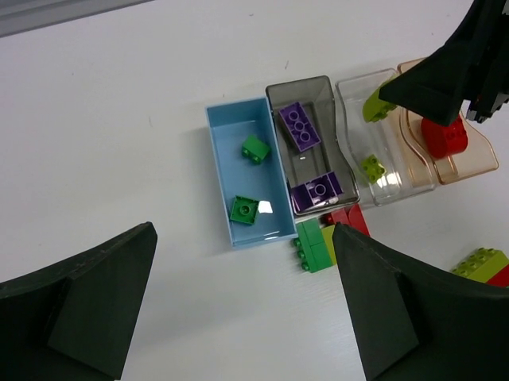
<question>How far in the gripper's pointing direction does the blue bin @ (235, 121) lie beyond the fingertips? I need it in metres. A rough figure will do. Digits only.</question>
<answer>0.26</answer>
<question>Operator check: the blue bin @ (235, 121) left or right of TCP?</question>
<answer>left</answer>
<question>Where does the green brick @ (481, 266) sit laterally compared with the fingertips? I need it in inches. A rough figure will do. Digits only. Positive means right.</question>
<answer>12</answer>
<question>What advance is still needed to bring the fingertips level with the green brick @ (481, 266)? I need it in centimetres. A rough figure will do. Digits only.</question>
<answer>10</answer>
